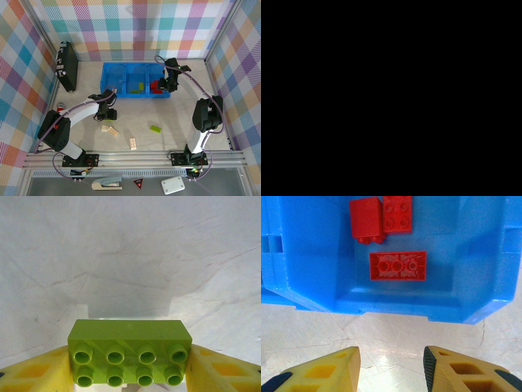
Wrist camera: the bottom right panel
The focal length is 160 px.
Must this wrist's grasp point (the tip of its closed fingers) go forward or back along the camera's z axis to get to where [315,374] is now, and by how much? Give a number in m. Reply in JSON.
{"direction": "back", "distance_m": 0.023}

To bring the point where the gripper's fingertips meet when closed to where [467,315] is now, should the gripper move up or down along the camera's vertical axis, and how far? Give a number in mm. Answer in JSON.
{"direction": "up", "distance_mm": 19}

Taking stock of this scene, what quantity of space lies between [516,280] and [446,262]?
11.1cm

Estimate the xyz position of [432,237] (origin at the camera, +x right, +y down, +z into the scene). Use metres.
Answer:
(0.050, -0.067, 0.188)

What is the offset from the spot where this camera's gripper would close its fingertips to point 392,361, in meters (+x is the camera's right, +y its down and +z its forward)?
(0.003, 0.064, 0.141)

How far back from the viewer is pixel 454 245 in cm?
18.4

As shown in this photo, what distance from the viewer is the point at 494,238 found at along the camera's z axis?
0.088 metres

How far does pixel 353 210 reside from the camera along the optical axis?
173mm

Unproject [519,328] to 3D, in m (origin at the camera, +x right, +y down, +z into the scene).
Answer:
(0.154, 0.040, 0.188)

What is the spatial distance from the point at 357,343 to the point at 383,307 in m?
0.108

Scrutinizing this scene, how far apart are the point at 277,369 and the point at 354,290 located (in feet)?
0.734

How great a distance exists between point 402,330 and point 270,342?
0.238 meters

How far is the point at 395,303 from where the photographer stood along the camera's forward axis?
0.160m

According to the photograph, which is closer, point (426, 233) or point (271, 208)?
point (271, 208)

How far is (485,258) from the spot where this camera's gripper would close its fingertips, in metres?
0.083

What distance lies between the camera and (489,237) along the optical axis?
0.095 meters

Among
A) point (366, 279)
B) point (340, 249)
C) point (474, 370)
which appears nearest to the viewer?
point (474, 370)

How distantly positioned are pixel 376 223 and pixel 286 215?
0.084 meters

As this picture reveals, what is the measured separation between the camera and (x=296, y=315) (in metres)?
0.256

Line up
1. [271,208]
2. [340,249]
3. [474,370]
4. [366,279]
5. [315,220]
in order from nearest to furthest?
1. [474,370]
2. [271,208]
3. [315,220]
4. [340,249]
5. [366,279]

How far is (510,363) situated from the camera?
0.198 meters

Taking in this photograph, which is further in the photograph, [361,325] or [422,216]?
[361,325]

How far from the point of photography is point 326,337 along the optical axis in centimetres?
25.2

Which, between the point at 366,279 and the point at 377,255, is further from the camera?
the point at 366,279

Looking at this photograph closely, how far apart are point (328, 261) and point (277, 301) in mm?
88

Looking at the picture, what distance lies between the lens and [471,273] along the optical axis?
0.129 meters

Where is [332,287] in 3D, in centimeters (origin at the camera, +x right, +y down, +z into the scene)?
(-5.9, -0.8, 16.6)
